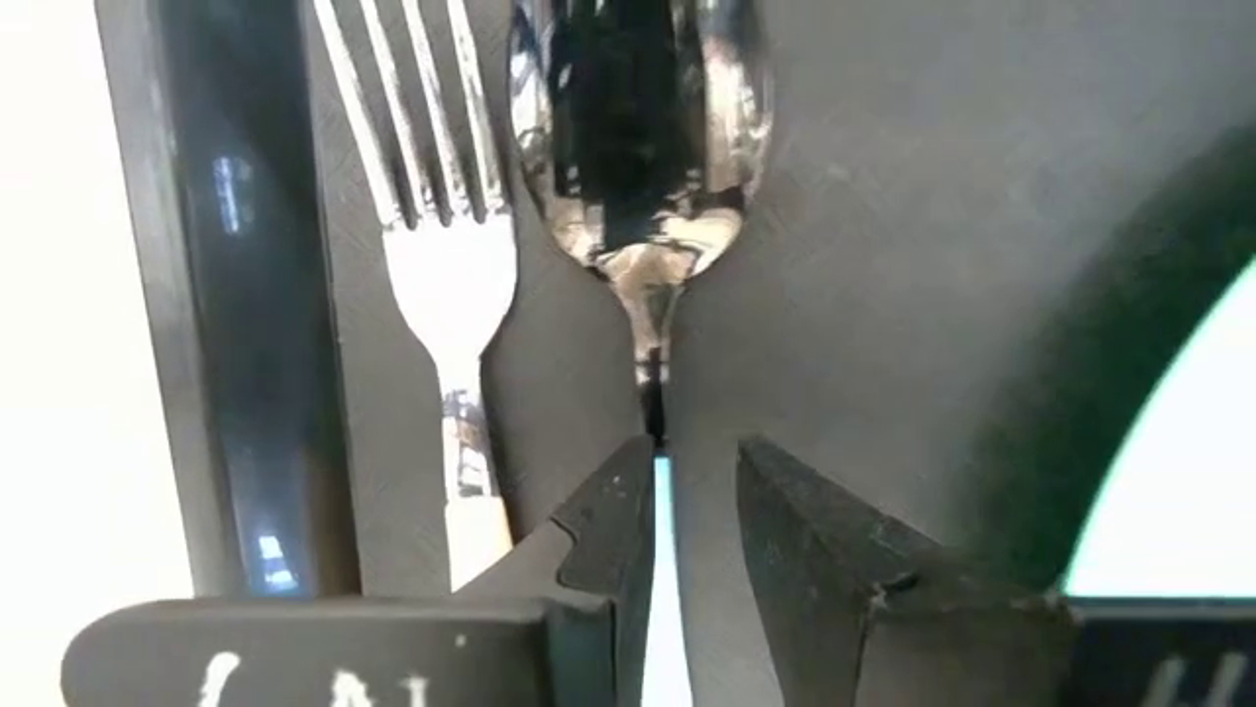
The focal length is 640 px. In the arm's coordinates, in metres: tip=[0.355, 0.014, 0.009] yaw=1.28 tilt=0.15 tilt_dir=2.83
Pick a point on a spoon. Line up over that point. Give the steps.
Spoon: pixel (638, 71)
Spot straight below the gripper: (683, 437)
Gap right in the image ≈ -0.009 m
Gap up in the image ≈ 0.065 m
Image right, in the arm's axes = (cos(yaw), sin(yaw)) = (cos(1.28), sin(1.28)) = (0.287, 0.958)
Image up, in the arm's axes = (-sin(yaw), cos(yaw)) = (-0.958, 0.287)
Move = gap right · image right + gap up · image up = -0.009 · (0.287, 0.958) + 0.065 · (-0.958, 0.287) = (-0.065, 0.010) m
Target = tip + move = (0.355, 0.014) + (-0.065, 0.010) = (0.290, 0.024) m
Distance to move = √((-0.065)² + 0.010²) = 0.066 m
Lined up already (within 0.02 m)? 0.066 ≥ 0.02, so no
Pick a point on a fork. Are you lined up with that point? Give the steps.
Fork: pixel (452, 258)
Spot straight below the gripper: (683, 437)
Gap right in the image ≈ -0.044 m
Gap up in the image ≈ 0.035 m
Image right, in the arm's axes = (cos(yaw), sin(yaw)) = (cos(1.28), sin(1.28)) = (0.287, 0.958)
Image up, in the arm's axes = (-sin(yaw), cos(yaw)) = (-0.958, 0.287)
Move = gap right · image right + gap up · image up = -0.044 · (0.287, 0.958) + 0.035 · (-0.958, 0.287) = (-0.046, -0.032) m
Target = tip + move = (0.355, 0.014) + (-0.046, -0.032) = (0.309, -0.018) m
Distance to move = √((-0.046)² + (-0.032)²) = 0.056 m
Lined up (within 0.02 m)? 0.056 ≥ 0.02, so no
